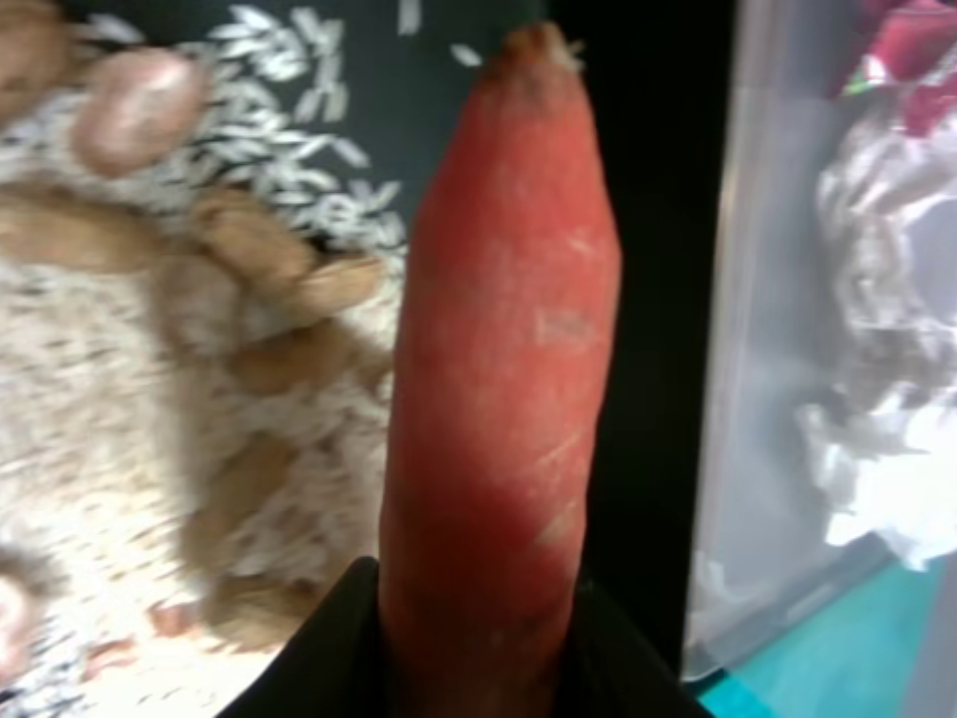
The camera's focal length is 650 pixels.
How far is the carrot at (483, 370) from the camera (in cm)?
7.5
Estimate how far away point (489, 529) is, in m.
0.072
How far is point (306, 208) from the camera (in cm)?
11.9
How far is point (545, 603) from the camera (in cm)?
7.5
